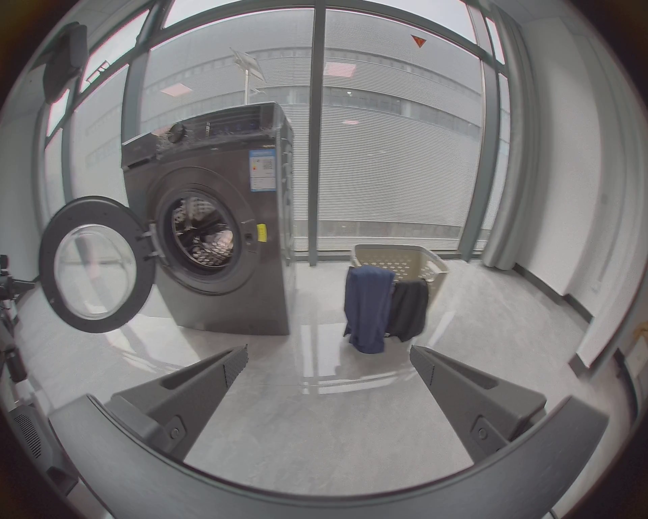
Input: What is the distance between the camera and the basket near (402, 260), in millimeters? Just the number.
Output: 822
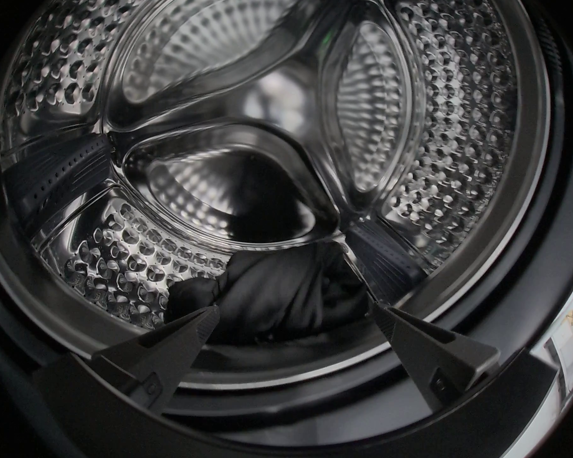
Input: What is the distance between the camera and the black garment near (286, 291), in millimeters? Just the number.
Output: 168
